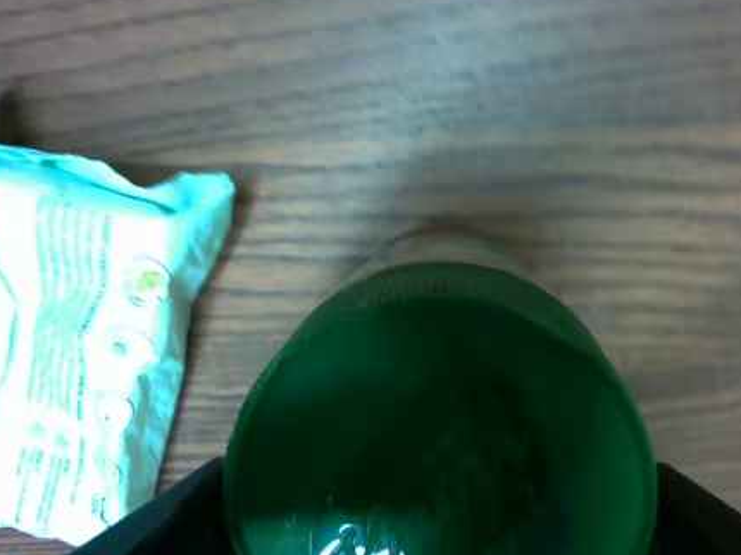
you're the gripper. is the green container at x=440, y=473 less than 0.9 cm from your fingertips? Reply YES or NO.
NO.
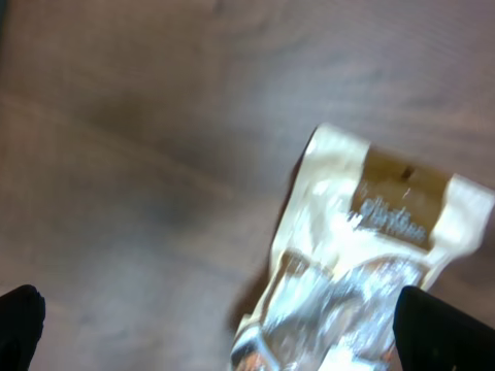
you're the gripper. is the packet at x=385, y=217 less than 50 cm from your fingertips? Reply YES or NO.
YES.
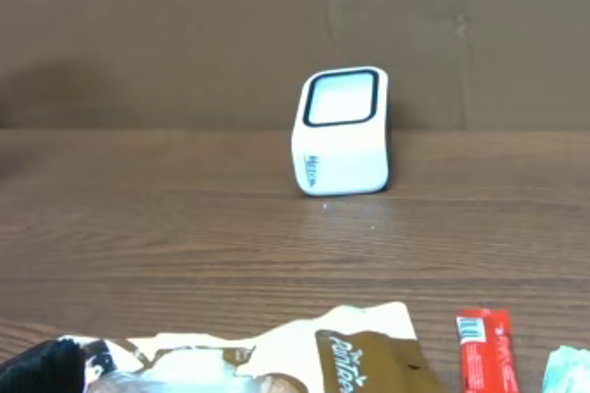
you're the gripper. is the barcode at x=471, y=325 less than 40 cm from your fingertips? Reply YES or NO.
YES.
